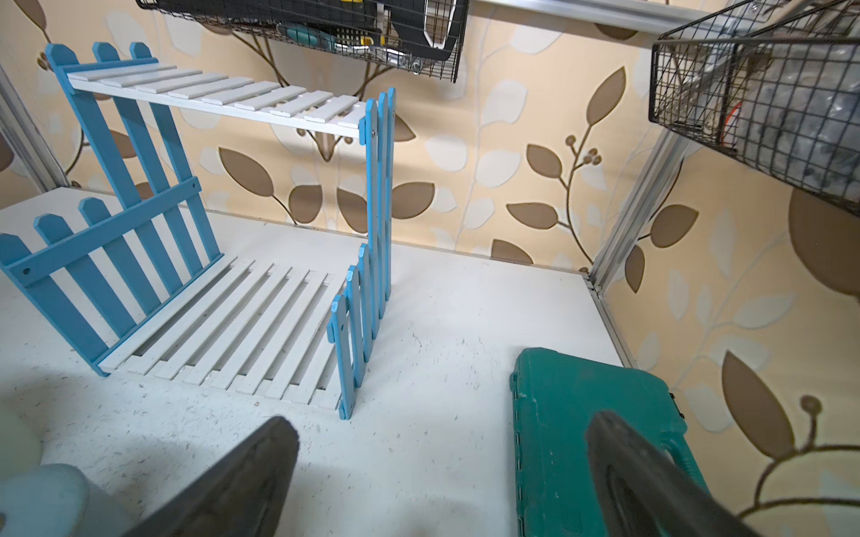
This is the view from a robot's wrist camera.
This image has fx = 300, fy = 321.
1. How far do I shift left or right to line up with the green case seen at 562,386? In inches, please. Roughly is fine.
Right 6in
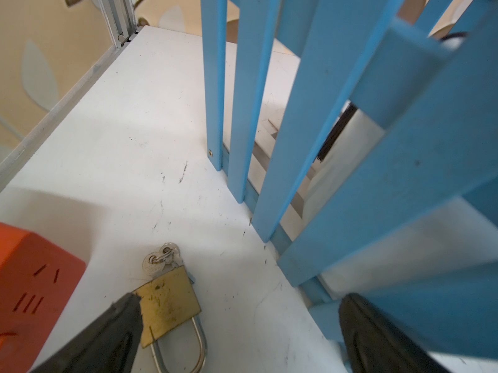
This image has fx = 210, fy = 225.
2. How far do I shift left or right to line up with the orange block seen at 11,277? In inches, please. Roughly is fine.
Left 4in
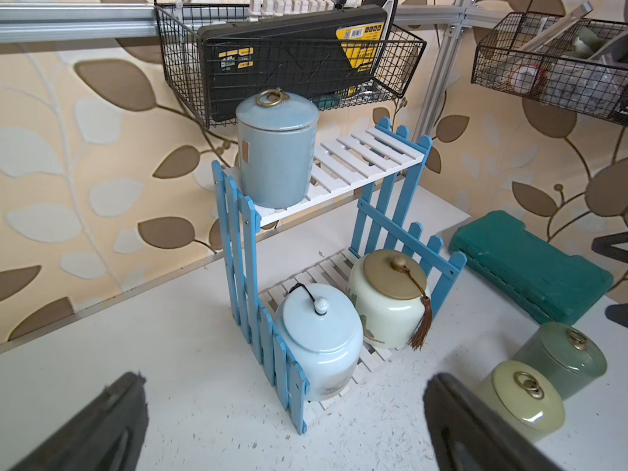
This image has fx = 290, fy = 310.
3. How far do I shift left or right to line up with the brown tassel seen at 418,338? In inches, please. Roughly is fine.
Right 8in
